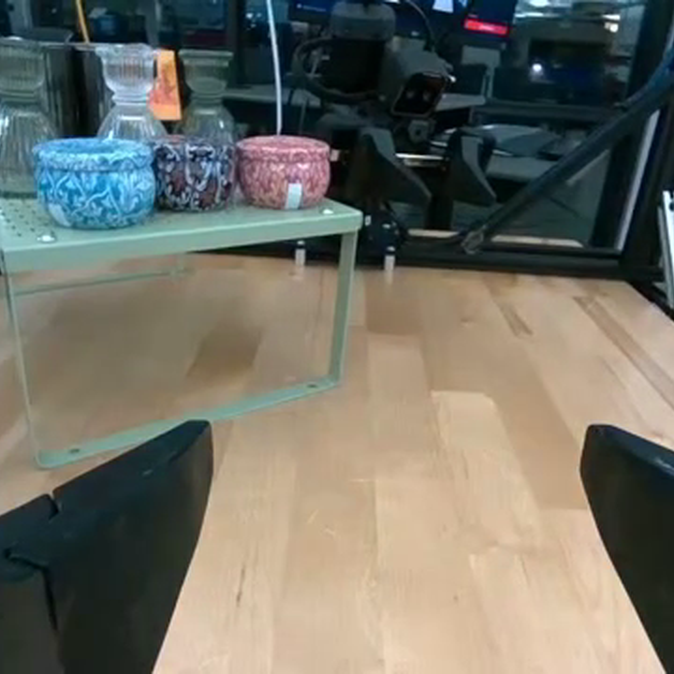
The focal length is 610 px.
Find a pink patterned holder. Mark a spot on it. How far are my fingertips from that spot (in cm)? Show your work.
Where the fingertips would meet: at (395, 450), depth ≈ 11.0 cm
Pink patterned holder: at (281, 160), depth ≈ 37.8 cm
Forward = object depth - fingertip depth = 37.8 - 11.0 = 26.8 cm
Right of the fingertips ≈ -4.6 cm
Down from the fingertips ≈ -13.4 cm
Straight-line distance = √(forward² + right² + down²) = √(26.8² + (-4.6)² + (-13.4)²) = 30.3 cm
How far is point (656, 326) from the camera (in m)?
0.623
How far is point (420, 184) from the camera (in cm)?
50.0
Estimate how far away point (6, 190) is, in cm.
39.2
